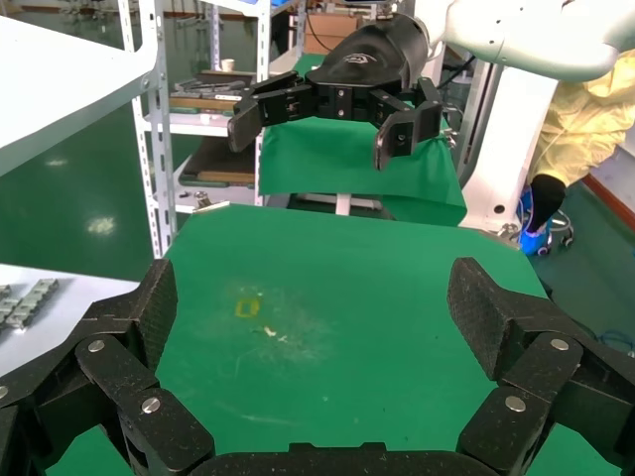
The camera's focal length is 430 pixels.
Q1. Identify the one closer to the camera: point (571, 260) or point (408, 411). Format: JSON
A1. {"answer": "point (408, 411)"}

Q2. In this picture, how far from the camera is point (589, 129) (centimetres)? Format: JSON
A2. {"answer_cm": 176.1}

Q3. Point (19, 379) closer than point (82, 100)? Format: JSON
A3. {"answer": true}

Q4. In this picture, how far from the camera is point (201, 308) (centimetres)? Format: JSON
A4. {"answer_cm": 55.3}

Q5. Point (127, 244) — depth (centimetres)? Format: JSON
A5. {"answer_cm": 192.7}

